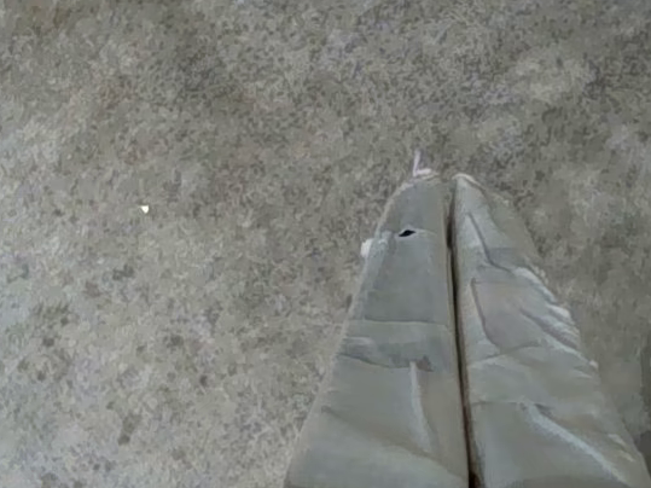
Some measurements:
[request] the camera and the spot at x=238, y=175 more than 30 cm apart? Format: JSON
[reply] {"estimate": true}
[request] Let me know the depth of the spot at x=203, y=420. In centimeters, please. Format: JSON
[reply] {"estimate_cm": 55.0}
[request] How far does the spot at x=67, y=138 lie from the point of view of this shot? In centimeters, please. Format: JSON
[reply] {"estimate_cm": 54.0}
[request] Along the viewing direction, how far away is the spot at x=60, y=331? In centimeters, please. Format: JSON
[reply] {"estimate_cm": 55.0}
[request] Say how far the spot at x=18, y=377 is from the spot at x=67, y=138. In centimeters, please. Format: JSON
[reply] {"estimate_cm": 16.9}
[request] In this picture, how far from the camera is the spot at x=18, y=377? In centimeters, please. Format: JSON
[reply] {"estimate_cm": 55.3}
